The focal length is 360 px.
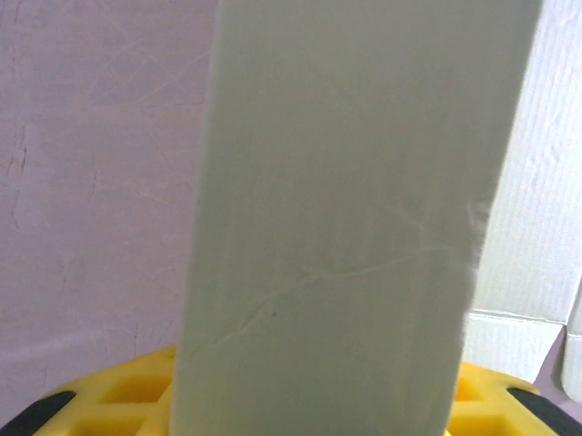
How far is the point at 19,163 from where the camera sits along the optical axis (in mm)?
137

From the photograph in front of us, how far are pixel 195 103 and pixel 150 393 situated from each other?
0.345ft

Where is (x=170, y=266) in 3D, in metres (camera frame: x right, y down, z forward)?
(-0.048, 0.020, 0.147)

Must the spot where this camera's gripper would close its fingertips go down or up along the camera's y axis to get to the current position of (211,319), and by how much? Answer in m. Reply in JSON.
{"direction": "up", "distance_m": 0.020}

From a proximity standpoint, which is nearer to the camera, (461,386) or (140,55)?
(461,386)

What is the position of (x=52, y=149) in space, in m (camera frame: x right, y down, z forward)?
(-0.090, -0.027, 0.137)

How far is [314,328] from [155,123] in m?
0.114

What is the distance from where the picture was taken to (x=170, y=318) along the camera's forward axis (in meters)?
0.150

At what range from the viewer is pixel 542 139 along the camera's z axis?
151 mm

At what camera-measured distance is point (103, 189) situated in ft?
0.461

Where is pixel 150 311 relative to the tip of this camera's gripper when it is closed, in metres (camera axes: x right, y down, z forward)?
(-0.057, 0.003, 0.056)

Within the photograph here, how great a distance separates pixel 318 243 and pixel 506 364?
0.536 feet

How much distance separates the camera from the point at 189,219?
5.69 inches

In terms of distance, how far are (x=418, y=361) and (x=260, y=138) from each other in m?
0.041

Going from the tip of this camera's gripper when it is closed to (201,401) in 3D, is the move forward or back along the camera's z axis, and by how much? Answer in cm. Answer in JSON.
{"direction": "back", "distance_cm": 3.7}

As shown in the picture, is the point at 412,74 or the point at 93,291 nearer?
the point at 412,74

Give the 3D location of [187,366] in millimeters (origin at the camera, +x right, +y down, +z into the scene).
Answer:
(-15, 23, 56)

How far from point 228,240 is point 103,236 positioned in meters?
0.111

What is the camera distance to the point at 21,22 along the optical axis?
13.0cm

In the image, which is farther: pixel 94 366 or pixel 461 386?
pixel 94 366

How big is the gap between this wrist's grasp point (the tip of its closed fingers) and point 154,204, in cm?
8.4

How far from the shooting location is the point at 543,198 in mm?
155

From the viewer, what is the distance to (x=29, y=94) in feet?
0.438

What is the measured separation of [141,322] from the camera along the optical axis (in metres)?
0.149

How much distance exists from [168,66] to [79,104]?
0.037 meters
